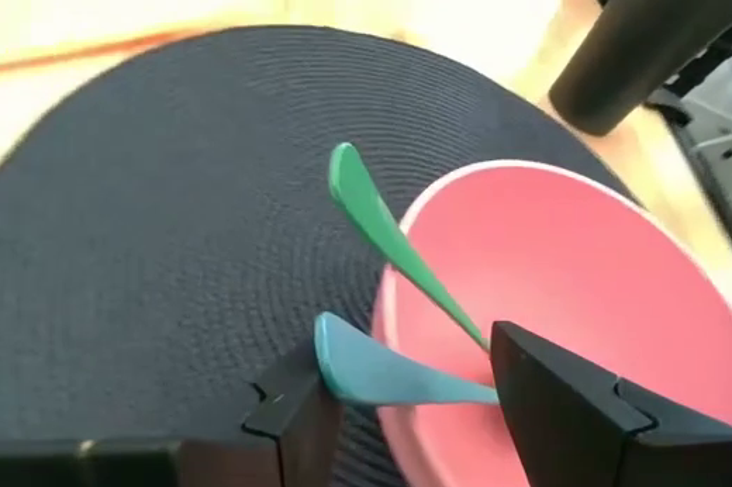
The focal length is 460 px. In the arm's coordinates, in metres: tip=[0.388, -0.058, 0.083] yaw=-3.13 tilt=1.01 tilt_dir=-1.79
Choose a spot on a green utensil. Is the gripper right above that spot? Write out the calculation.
Green utensil: pixel (390, 244)
Going straight down, the gripper lands at: (396, 356)
Gap right in the image ≈ -0.005 m
Gap up in the image ≈ 0.027 m
Image right, in the arm's axes = (cos(yaw), sin(yaw)) = (cos(-3.13), sin(-3.13)) = (-1.000, -0.012)
Image up, in the arm's axes = (-sin(yaw), cos(yaw)) = (0.012, -1.000)
Move = gap right × image right + gap up × image up = -0.005 × (-1.000, -0.012) + 0.027 × (0.012, -1.000) = (0.005, -0.027) m
New position = tip + move = (0.388, -0.058) + (0.005, -0.027) = (0.393, -0.085) m
Distance to move = √(0.005² + (-0.027)²) = 0.027 m
Lined up (within 0.02 m)? 0.027 ≥ 0.02, so no
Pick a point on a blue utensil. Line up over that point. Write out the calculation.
Blue utensil: pixel (390, 376)
Going straight down, the gripper lands at: (396, 356)
Gap right in the image ≈ -0.007 m
Gap up in the image ≈ -0.012 m
Image right, in the arm's axes = (cos(yaw), sin(yaw)) = (cos(-3.13), sin(-3.13)) = (-1.000, -0.012)
Image up, in the arm's axes = (-sin(yaw), cos(yaw)) = (0.012, -1.000)
Move = gap right × image right + gap up × image up = -0.007 × (-1.000, -0.012) + (-0.012) × (0.012, -1.000) = (0.007, 0.012) m
New position = tip + move = (0.388, -0.058) + (0.007, 0.012) = (0.395, -0.046) m
Distance to move = √(0.007² + 0.012²) = 0.014 m
Lined up before moving (within 0.02 m)? 0.014 < 0.02, so yes
